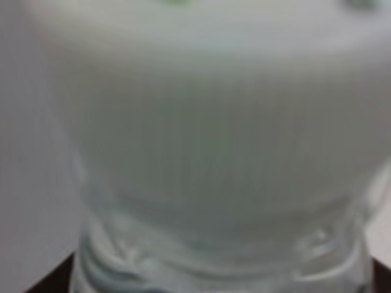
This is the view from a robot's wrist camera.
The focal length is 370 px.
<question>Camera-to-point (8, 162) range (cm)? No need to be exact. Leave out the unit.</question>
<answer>23</answer>
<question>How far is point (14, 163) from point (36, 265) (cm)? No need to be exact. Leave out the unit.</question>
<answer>6</answer>
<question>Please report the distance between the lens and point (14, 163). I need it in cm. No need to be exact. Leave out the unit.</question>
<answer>23</answer>
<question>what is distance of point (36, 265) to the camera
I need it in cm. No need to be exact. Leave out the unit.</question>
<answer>21</answer>
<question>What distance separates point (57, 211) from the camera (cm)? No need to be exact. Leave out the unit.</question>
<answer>23</answer>
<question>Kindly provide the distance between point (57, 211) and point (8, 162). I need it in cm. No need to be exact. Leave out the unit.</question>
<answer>4</answer>
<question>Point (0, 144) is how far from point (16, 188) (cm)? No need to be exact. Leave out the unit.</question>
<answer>3</answer>
